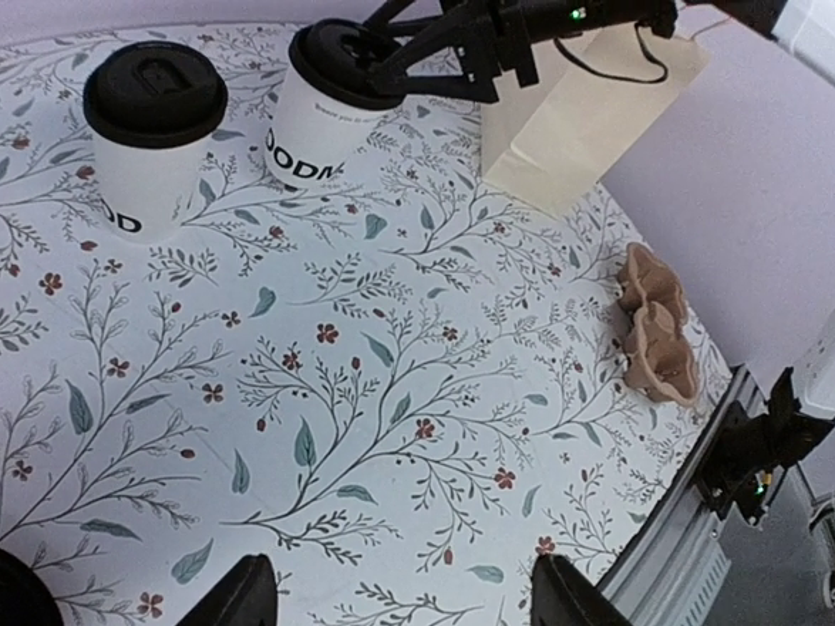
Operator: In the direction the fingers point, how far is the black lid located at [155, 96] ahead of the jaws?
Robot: 18.9 centimetres
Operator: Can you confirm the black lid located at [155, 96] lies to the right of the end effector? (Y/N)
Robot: N
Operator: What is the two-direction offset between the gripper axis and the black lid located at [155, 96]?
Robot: left by 13.5 centimetres and up by 11.0 centimetres
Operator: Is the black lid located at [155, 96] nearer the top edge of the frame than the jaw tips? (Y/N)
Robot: Y
